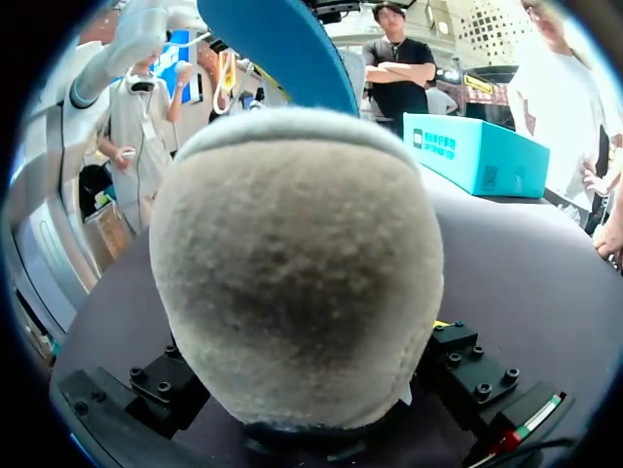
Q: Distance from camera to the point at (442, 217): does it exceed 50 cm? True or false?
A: False.
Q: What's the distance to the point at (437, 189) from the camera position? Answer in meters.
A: 0.325
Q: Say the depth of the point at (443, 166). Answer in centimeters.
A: 38.2
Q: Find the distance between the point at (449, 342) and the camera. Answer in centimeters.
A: 6.3
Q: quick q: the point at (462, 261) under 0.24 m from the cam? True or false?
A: True.
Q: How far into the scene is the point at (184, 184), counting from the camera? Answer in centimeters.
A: 3.6
